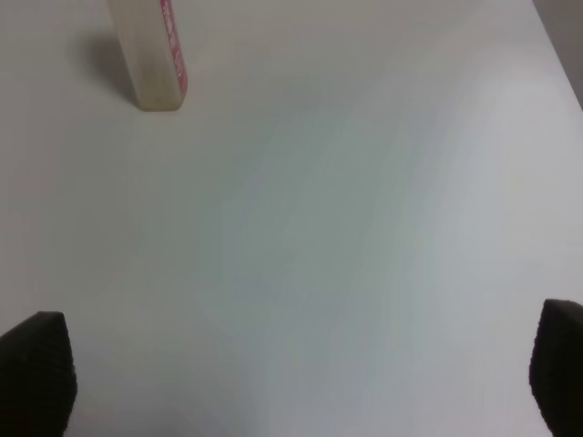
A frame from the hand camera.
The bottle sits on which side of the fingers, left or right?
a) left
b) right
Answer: a)
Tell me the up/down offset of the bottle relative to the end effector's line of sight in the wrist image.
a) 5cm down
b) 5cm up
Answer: b)
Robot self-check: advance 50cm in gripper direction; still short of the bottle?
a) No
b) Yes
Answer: a)
